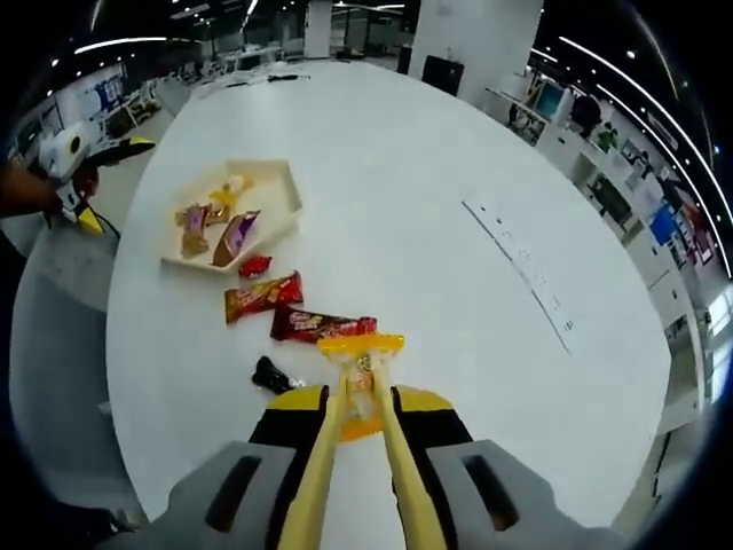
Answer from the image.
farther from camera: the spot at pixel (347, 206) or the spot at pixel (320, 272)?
spot at pixel (347, 206)

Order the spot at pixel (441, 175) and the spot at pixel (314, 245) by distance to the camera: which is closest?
spot at pixel (314, 245)

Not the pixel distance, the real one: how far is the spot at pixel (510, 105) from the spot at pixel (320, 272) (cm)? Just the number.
306

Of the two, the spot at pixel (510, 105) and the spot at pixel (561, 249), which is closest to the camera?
spot at pixel (561, 249)

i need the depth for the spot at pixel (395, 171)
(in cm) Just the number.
38

